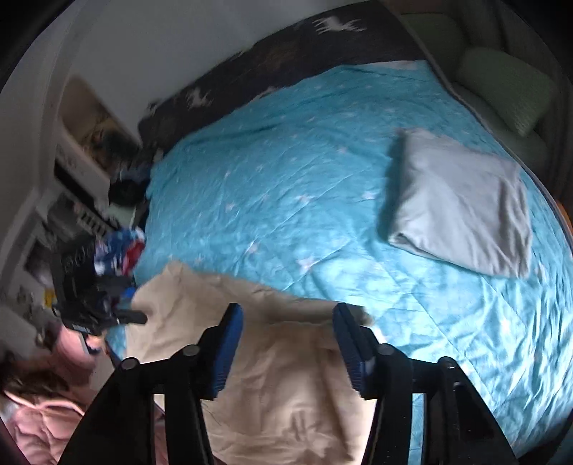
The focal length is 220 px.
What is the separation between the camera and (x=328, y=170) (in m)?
0.334

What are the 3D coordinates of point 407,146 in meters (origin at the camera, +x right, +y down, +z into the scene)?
(0.184, -0.164, 0.278)

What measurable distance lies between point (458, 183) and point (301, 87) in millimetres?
749

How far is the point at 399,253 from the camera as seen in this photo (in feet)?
0.707

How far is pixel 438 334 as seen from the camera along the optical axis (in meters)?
0.159

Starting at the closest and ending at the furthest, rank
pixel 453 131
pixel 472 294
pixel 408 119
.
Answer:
pixel 472 294
pixel 453 131
pixel 408 119

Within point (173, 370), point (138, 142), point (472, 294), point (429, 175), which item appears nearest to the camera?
point (173, 370)

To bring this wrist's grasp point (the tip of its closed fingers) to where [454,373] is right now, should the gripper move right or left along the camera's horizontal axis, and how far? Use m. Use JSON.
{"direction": "right", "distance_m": 0.059}

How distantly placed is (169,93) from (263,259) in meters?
1.554

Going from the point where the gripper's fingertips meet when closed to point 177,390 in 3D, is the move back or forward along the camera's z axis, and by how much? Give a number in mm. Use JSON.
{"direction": "back", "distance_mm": 75}

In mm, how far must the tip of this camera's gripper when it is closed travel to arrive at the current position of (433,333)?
141

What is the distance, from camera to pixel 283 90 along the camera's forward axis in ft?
2.340

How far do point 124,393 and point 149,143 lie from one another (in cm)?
161.4

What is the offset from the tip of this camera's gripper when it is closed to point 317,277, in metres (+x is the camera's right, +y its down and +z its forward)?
(0.031, -0.008, 0.113)

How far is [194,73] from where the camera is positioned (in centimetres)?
94.7

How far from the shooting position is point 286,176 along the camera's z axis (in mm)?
373

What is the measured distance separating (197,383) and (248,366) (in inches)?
5.73

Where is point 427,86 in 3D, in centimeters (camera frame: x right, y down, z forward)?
(46.5, -55.3, 46.4)

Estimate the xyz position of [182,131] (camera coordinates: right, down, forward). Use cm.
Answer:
(-63.9, -73.1, 108.3)

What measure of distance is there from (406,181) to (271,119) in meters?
0.644

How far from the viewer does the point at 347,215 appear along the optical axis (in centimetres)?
26.6

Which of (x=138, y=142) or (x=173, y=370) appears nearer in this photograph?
(x=173, y=370)

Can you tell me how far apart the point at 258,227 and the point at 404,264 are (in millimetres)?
210

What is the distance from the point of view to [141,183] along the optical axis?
1141mm

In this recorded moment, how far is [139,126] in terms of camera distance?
118.1 cm

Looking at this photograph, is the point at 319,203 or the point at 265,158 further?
the point at 265,158

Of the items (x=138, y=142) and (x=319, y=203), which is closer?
(x=319, y=203)
